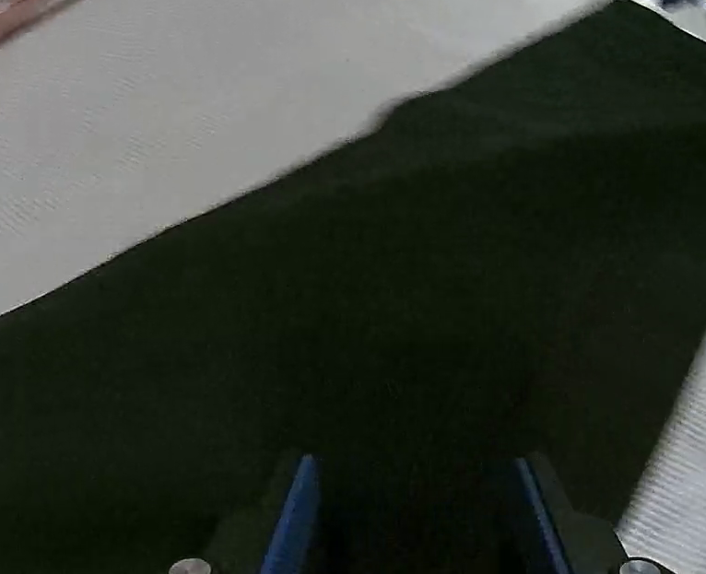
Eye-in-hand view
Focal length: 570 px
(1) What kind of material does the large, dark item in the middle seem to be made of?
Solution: Soft woven fabric
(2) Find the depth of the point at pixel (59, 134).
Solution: 12.1 inches
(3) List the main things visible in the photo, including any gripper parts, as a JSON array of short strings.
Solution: ["dark cloth", "pale textured surface", "two gripper fingers with blue strips"]
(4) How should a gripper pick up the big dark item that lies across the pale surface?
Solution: Pinch an edge or fold, then lift gently
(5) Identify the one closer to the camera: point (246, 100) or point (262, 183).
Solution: Point (262, 183)
